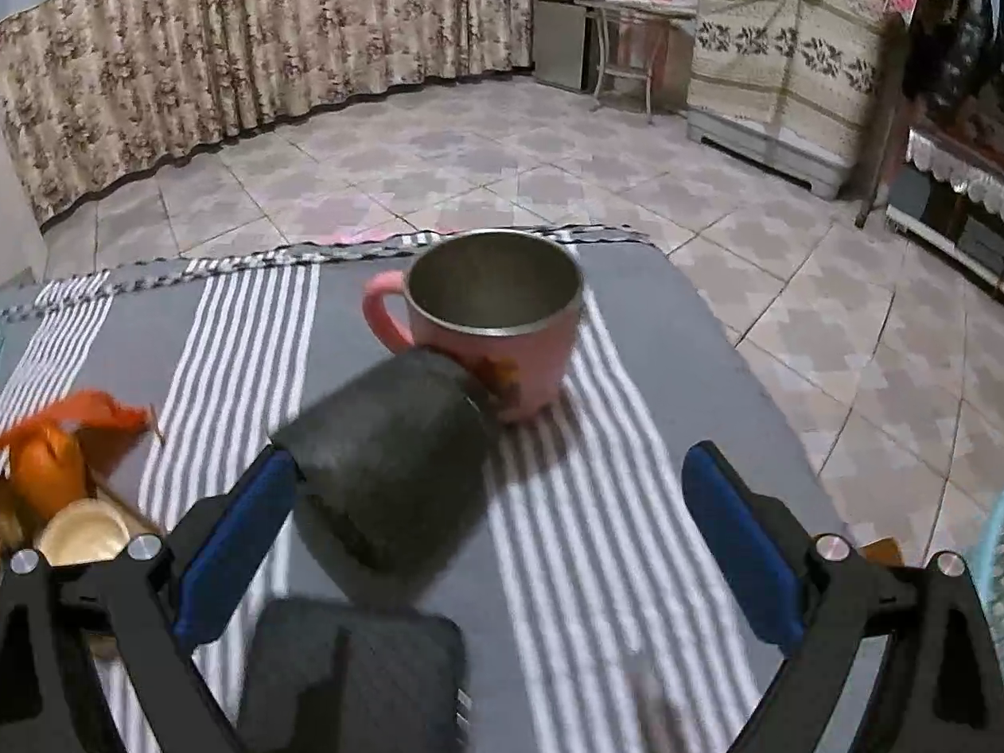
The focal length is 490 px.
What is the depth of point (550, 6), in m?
2.355
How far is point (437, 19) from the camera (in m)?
2.299
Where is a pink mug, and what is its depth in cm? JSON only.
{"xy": [495, 300], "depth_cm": 24.1}
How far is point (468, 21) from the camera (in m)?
2.378
